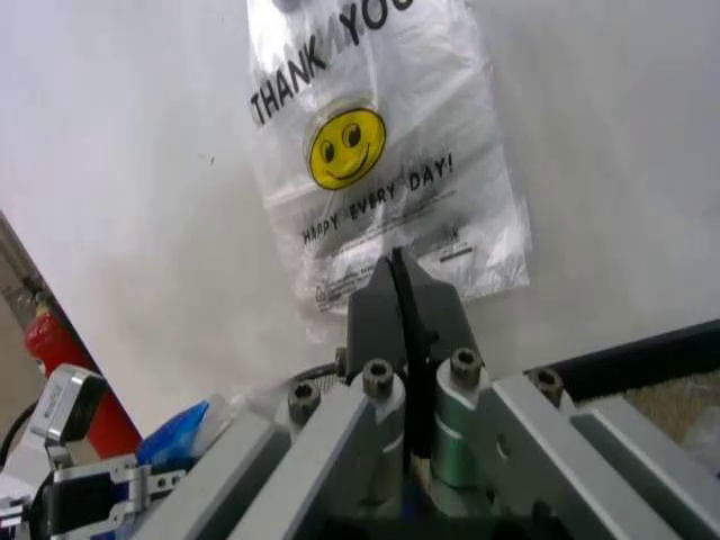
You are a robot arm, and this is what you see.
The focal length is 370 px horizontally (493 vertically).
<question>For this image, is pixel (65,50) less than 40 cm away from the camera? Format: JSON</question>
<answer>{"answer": false}</answer>
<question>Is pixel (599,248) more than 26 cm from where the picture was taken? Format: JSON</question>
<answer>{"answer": true}</answer>
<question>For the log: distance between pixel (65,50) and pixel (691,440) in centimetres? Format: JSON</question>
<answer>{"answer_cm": 88.5}</answer>
